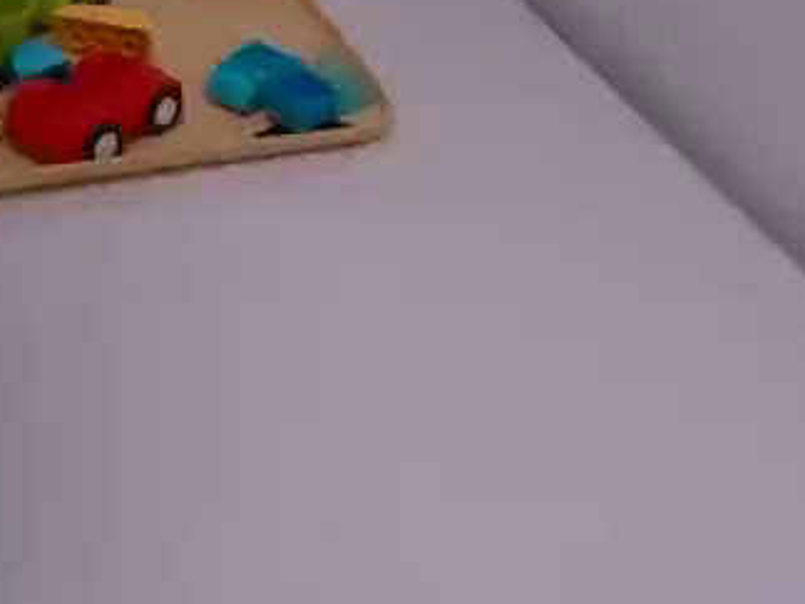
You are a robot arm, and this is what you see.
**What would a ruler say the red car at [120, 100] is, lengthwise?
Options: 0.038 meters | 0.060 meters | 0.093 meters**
0.093 meters

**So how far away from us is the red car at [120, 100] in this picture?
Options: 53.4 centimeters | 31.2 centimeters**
53.4 centimeters

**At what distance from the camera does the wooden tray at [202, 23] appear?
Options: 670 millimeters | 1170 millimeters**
670 millimeters

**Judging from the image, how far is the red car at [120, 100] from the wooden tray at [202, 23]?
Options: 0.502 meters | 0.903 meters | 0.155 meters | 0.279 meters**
0.155 meters

